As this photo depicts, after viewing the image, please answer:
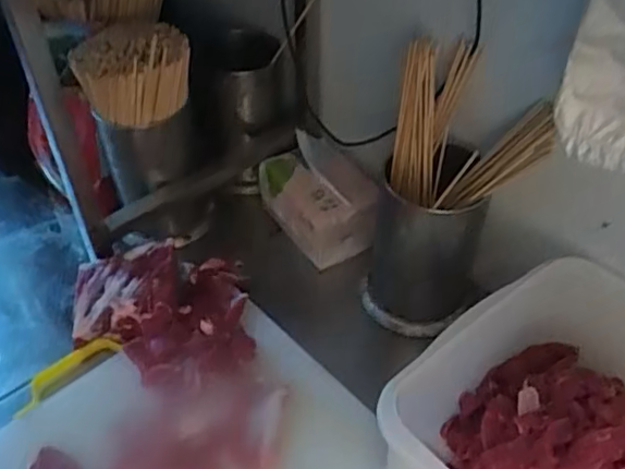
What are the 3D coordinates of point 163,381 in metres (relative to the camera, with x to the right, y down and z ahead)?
(-0.135, 0.133, 0.602)

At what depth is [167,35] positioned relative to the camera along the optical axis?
0.634 metres

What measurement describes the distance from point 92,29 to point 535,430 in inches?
20.38

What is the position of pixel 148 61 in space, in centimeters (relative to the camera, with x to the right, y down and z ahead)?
(-15.0, -15.8, 60.5)

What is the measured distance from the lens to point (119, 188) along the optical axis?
2.334 feet

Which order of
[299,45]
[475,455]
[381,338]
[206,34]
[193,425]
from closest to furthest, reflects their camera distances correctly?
[475,455], [193,425], [299,45], [206,34], [381,338]

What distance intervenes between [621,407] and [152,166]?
487mm

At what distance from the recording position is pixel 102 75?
611 millimetres

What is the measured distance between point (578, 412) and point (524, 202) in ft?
0.628

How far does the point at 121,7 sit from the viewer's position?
722 mm

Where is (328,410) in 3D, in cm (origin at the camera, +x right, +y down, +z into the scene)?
(1.4, 15.6, 58.8)

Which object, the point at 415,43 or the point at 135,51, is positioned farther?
the point at 135,51

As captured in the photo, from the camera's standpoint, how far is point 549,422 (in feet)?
1.581

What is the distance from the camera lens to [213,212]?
755mm

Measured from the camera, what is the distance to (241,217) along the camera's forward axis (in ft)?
2.518

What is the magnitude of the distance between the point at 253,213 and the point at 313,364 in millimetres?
229

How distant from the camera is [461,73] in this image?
55.6 centimetres

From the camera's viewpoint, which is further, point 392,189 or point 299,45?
point 299,45

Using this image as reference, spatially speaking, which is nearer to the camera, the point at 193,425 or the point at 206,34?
the point at 193,425

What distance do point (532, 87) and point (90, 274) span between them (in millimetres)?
427

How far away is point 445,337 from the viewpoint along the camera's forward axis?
19.14 inches

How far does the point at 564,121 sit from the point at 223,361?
1.159ft

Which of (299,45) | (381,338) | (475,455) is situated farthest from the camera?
(381,338)
